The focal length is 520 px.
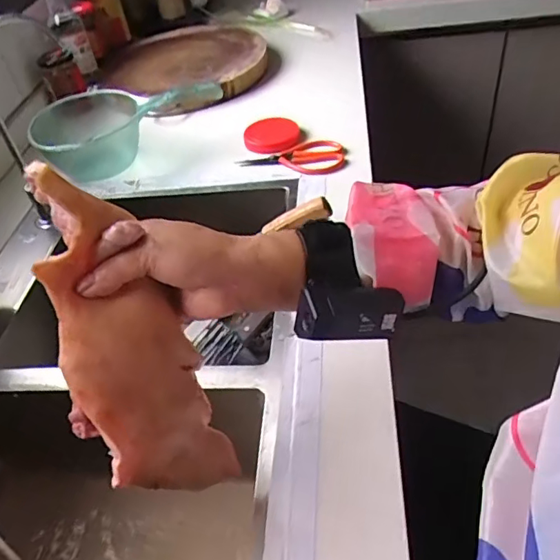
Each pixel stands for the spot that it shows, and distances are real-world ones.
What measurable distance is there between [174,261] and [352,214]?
127 mm

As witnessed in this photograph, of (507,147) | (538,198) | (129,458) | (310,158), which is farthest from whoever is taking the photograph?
(507,147)

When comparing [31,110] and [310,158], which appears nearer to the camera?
[310,158]

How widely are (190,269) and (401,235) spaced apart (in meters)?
0.143

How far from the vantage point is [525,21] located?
116.4 cm

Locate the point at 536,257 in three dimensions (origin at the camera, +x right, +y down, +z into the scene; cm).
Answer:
(15.8, -1.4, 31.9)

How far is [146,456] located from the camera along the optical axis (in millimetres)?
362

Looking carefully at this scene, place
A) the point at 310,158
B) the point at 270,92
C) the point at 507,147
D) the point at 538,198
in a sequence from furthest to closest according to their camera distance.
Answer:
the point at 507,147, the point at 270,92, the point at 310,158, the point at 538,198

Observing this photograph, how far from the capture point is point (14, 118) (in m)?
0.958

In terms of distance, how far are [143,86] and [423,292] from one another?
960 millimetres

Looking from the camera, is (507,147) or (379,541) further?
(507,147)

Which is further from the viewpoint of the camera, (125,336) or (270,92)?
(270,92)

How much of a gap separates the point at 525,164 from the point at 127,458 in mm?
336

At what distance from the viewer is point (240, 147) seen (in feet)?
2.902

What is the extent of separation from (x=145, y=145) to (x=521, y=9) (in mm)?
887

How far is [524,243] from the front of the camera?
12.79 inches

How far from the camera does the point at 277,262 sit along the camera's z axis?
34.4 cm

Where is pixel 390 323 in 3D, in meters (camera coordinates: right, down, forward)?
(0.072, 0.028, 0.339)

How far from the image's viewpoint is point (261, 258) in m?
0.341

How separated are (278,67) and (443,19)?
0.400 metres

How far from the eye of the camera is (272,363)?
0.511 m

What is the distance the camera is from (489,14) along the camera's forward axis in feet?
3.729

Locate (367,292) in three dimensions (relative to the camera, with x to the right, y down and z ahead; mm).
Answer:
(58, 8, 342)
